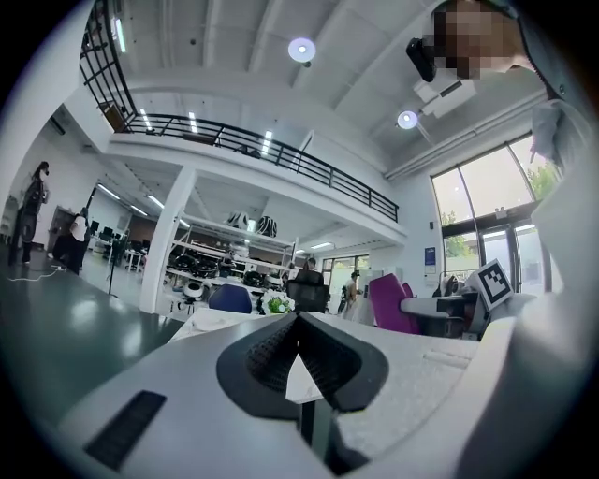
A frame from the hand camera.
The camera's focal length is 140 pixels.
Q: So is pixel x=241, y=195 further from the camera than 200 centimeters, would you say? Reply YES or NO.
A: YES
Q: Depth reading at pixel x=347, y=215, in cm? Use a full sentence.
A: Looking through the camera, pixel x=347, y=215 is about 280 centimeters away.
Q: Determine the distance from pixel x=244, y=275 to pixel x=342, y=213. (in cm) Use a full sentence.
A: distance from pixel x=244, y=275 to pixel x=342, y=213 is roughly 217 centimeters
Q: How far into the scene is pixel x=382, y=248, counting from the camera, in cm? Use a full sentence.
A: From the viewpoint of this photo, pixel x=382, y=248 is 407 centimeters away.
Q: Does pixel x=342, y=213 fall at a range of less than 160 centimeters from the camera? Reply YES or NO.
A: NO
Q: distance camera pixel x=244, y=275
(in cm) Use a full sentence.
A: The camera sees pixel x=244, y=275 at a depth of 224 centimeters.
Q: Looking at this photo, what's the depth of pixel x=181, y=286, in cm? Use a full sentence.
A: Measured from the camera, pixel x=181, y=286 is 202 centimeters away.
